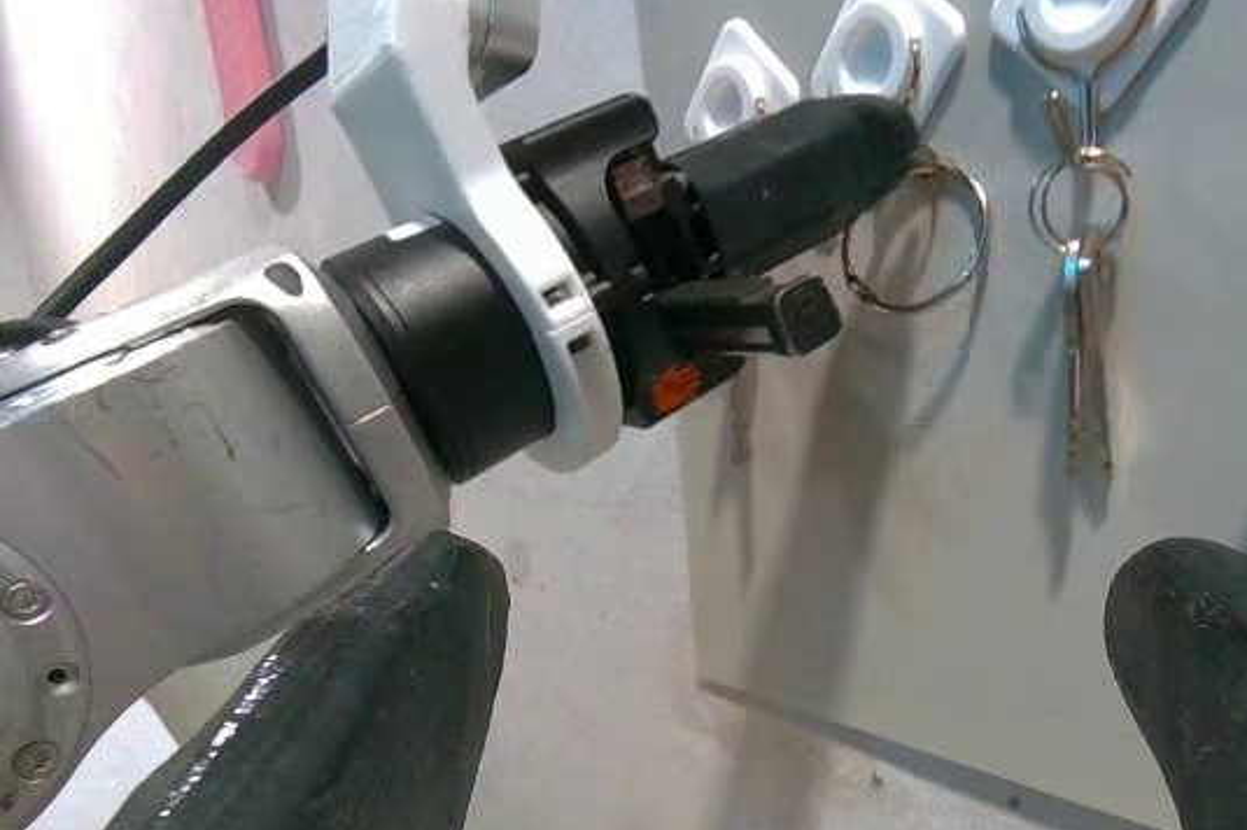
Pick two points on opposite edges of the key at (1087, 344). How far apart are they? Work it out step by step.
Real size ≈ 4.4 cm
Opposite edges: (1086, 234), (1089, 432)
Size in the image = √((1089 − 1086)² + (432 − 234)²) = 198 px
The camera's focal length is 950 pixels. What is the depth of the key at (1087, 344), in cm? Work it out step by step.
Distance from the camera = focal length × real size / size in the image = 950 × 4.4 / 198 = 21.1 cm
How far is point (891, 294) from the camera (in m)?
0.256
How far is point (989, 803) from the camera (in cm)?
27.1
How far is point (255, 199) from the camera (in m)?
0.614
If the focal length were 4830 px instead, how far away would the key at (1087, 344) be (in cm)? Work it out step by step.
Distance from the camera = focal length × real size / size in the image = 4830 × 4.4 / 198 = 107.3 cm
